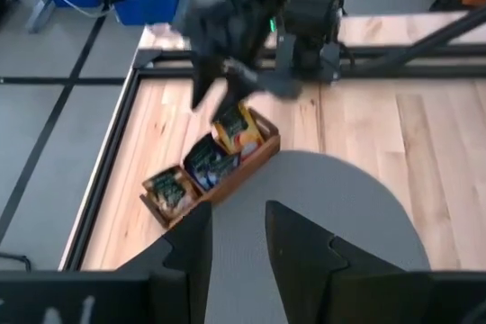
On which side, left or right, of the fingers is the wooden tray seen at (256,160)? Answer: right
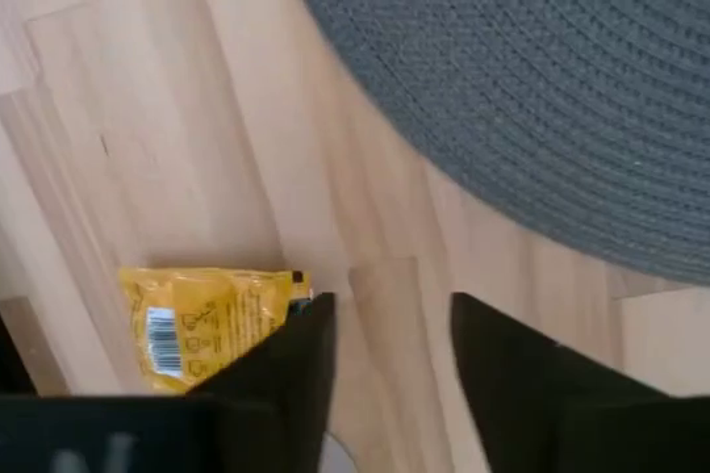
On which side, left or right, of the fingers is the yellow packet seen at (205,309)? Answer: left
